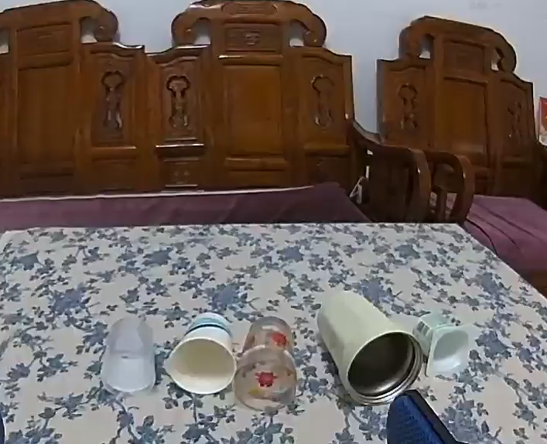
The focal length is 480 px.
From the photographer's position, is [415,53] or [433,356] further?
[415,53]

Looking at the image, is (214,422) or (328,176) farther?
(328,176)

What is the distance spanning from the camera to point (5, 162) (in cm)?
146.2

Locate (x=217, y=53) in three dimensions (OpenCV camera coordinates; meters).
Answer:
(-0.173, -0.571, 1.533)

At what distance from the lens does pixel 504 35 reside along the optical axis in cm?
166.4

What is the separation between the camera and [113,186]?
1527 mm

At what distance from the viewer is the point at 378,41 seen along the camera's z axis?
64.21 inches

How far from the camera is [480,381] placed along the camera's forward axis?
1.727ft

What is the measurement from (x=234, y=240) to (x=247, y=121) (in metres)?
0.784

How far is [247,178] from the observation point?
1.590 metres

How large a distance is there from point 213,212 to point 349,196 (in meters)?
0.480

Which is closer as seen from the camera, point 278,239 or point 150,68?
point 278,239

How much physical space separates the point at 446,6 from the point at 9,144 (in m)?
1.686

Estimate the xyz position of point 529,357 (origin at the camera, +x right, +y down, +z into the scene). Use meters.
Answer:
(0.362, 0.175, 0.573)

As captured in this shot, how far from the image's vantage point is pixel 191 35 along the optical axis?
1.515 metres

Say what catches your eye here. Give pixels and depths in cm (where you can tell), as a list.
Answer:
- pale green steel-lined tumbler [368,346]
- white paper cup [202,356]: 48.0 cm
- frosted clear cup [128,355]
- small mint cup [445,341]: 54.2 cm

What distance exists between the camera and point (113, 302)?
2.130 feet

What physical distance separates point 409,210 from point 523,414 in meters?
0.712
